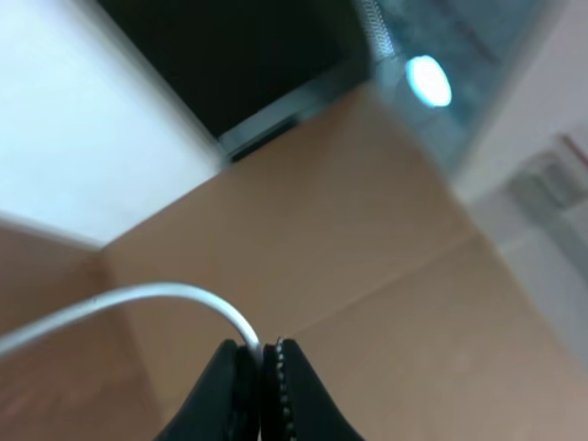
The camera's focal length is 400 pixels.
Question: Looking at this photo, what's the depth of the spot at (474,244)? Reply in plain English.
Answer: The spot at (474,244) sits about 80.6 cm away.

Question: Looking at this photo, what's the depth of the spot at (240,115)? Reply in plain English.
Answer: The spot at (240,115) sits about 88.9 cm away.

Question: Looking at this photo, what's the depth of the spot at (462,161)? Reply in plain English.
Answer: The spot at (462,161) sits about 206.7 cm away.

Question: Looking at this photo, what's the depth of the spot at (501,34)? Reply in plain English.
Answer: The spot at (501,34) sits about 140.4 cm away.

Question: Looking at this photo, what's the depth of the spot at (374,297)? Reply in plain English.
Answer: The spot at (374,297) sits about 81.6 cm away.

